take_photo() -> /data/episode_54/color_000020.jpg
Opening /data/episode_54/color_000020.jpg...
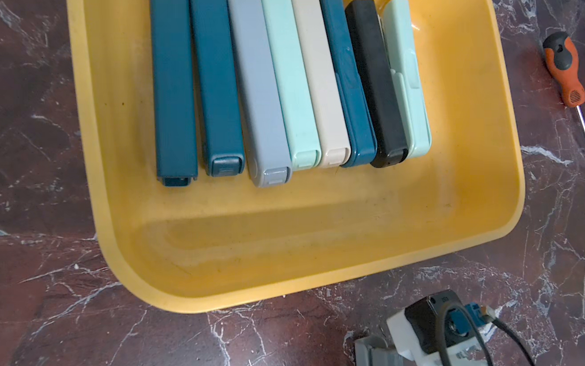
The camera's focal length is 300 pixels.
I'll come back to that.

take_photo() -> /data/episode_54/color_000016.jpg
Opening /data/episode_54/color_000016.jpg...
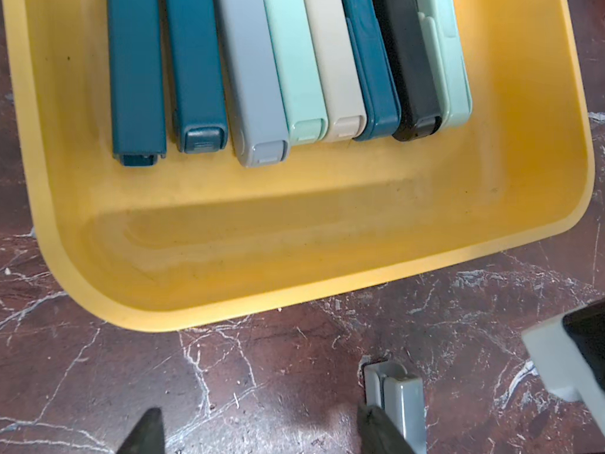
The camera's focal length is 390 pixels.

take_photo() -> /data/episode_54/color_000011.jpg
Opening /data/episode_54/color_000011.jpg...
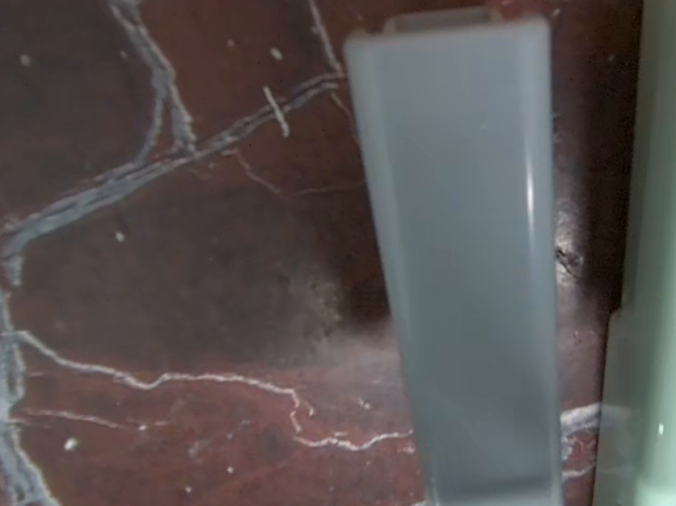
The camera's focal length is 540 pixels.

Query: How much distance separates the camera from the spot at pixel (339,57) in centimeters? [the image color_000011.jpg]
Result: 10.5 centimetres
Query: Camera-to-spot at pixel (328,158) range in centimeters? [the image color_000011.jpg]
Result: 11.3 centimetres
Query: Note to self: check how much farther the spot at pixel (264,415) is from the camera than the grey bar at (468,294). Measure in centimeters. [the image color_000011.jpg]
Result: 5.6 centimetres
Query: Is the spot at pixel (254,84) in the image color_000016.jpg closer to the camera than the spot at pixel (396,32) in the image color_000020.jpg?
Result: yes
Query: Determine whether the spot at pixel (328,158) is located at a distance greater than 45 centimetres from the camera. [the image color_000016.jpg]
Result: no
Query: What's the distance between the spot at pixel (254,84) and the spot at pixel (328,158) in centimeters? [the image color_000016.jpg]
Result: 8.2 centimetres
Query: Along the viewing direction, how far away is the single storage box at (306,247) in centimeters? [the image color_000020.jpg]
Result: 26.1 centimetres
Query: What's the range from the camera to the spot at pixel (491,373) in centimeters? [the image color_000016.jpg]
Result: 34.7 centimetres
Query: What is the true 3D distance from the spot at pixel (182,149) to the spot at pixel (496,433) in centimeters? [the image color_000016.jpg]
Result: 32.3 centimetres
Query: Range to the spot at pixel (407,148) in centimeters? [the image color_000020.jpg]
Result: 28.7 centimetres
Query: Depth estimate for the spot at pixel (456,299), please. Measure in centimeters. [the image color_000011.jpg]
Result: 8.5 centimetres
